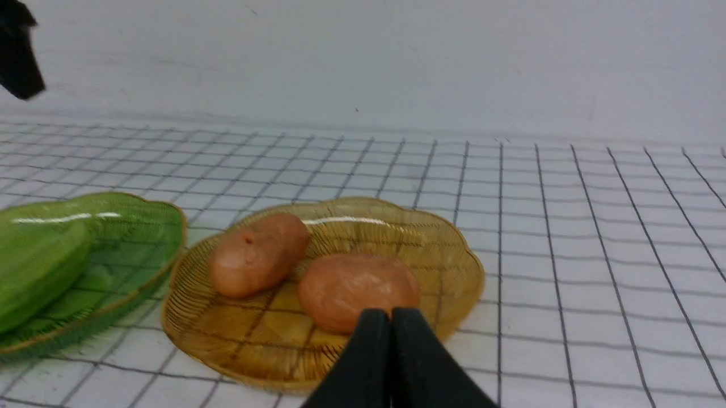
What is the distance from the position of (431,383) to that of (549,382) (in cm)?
31.0

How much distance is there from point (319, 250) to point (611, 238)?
0.293 m

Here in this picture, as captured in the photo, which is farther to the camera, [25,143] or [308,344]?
[25,143]

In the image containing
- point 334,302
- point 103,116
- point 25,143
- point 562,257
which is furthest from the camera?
point 103,116

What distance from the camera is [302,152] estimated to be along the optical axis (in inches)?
29.46

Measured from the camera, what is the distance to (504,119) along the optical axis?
0.765 metres

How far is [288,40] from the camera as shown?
77.1cm

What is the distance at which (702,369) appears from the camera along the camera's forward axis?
0.365m

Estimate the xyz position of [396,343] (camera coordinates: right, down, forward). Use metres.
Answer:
(0.004, 0.025, 0.097)

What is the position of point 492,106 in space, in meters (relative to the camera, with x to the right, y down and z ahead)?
(0.174, -0.158, 0.758)

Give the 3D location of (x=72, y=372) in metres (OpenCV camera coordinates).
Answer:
(-0.222, 0.117, 0.380)

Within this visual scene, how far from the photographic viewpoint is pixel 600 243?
0.514 meters

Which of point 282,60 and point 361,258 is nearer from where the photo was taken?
point 361,258

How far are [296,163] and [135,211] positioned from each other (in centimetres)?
23.5

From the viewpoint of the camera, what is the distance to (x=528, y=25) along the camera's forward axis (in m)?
0.687

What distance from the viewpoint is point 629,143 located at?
736mm

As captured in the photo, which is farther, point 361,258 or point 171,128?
point 171,128

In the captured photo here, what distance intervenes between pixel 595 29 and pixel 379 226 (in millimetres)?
414

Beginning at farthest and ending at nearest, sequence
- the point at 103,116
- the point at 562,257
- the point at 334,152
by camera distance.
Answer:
the point at 103,116
the point at 334,152
the point at 562,257

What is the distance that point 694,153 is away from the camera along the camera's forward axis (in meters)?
0.698

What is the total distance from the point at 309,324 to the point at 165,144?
0.501m

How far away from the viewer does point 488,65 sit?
0.727 metres

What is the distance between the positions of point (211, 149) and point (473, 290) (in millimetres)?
517
